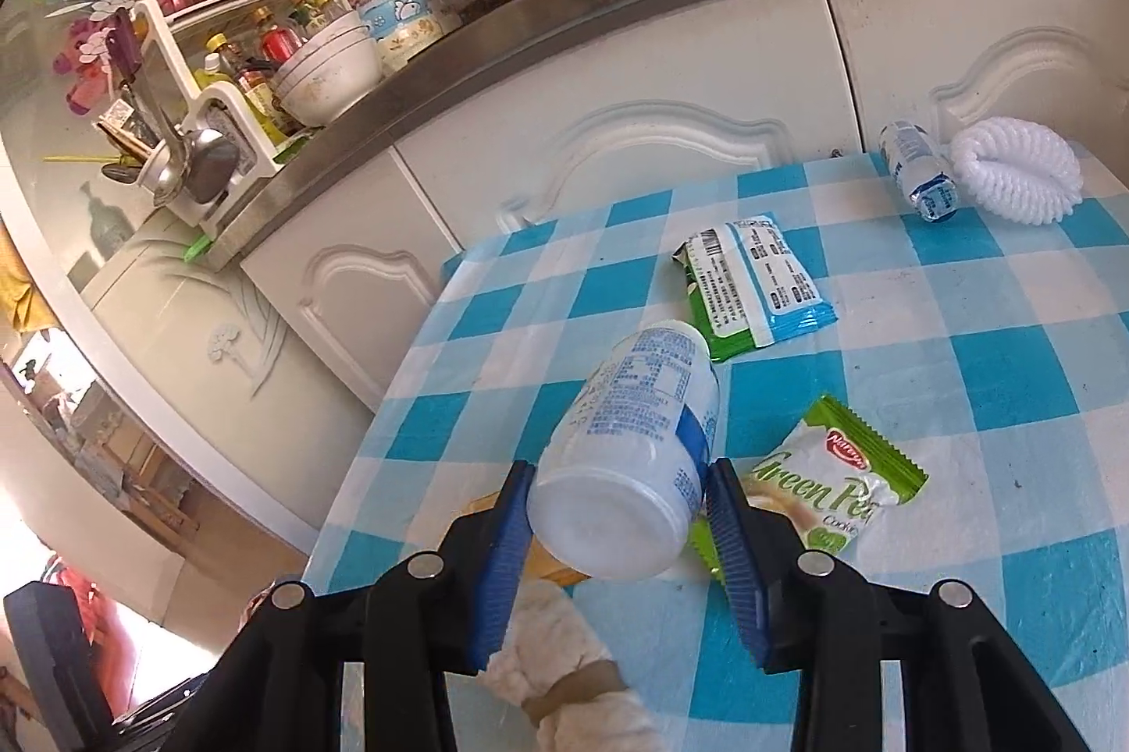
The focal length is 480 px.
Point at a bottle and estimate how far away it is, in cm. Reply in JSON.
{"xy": [622, 468], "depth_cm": 10.1}
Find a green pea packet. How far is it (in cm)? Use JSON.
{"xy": [835, 471], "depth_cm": 15.5}
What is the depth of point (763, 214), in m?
0.323
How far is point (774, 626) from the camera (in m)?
0.067
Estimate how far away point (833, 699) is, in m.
0.047
